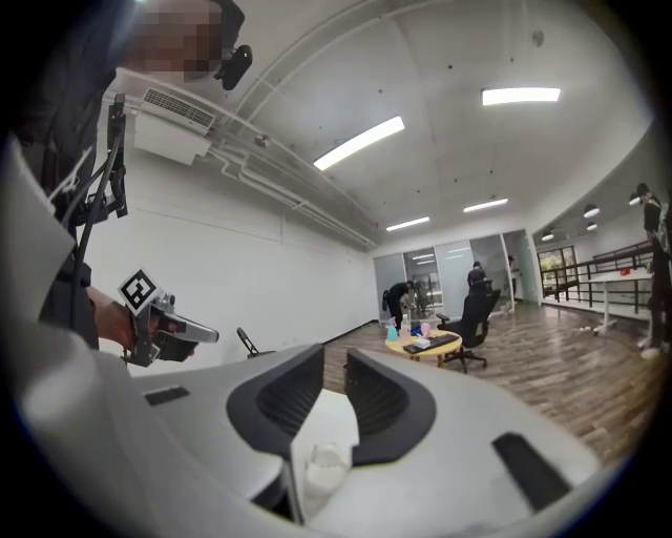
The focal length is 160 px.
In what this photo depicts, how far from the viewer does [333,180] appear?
353.9 cm

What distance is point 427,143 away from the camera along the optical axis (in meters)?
2.397

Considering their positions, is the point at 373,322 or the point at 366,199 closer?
the point at 366,199

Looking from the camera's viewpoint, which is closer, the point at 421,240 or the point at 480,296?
the point at 480,296

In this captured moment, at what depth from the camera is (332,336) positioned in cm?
356.3

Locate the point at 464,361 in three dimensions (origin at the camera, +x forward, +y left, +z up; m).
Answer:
(1.470, -1.637, -1.208)

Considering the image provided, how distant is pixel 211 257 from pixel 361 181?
11.700 feet

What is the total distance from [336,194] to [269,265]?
257.9cm

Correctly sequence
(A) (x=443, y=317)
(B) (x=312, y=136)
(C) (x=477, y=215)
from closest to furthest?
(A) (x=443, y=317)
(B) (x=312, y=136)
(C) (x=477, y=215)

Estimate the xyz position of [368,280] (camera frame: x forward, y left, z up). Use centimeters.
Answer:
(574.6, -123.8, -51.5)

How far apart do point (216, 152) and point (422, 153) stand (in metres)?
3.698

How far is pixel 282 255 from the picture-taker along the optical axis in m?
2.901

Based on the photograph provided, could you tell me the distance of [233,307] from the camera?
198.3 centimetres

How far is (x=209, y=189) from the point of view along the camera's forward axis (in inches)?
74.93

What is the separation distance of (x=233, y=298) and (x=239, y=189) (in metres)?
1.835

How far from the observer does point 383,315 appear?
5327mm

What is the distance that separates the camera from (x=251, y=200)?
8.264 ft

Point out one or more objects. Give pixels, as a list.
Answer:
- pale soap dish (322,462)
